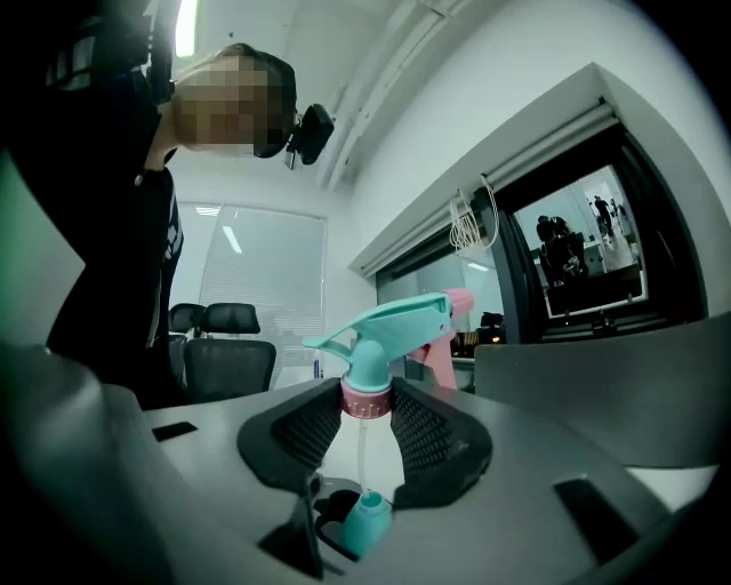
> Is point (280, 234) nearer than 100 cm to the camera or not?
Nope.
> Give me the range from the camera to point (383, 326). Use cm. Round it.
That's 10 cm.
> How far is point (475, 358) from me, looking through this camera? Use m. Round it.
About 0.39 m.
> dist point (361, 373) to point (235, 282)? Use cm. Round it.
178 cm or so.
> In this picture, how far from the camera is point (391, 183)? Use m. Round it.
Roughly 1.12 m.
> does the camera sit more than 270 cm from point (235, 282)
Nope.
